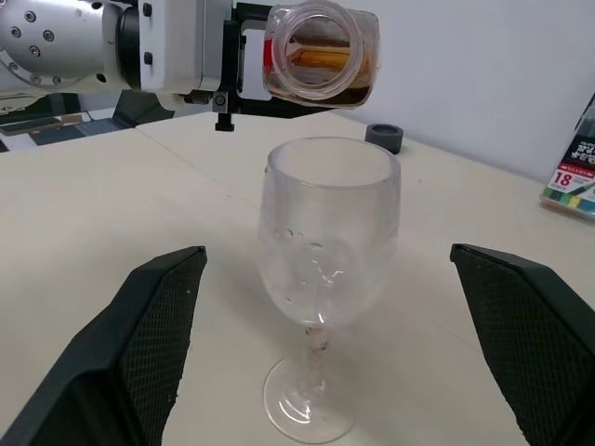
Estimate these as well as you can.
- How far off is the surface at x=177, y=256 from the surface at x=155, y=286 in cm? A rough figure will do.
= 2
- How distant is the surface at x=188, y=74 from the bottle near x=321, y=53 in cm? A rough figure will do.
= 7
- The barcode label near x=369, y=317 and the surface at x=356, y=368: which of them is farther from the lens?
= barcode label not visible
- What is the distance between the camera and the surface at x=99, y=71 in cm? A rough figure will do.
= 22
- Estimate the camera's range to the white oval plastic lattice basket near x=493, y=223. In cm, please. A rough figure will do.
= no white oval plastic lattice basket in this image
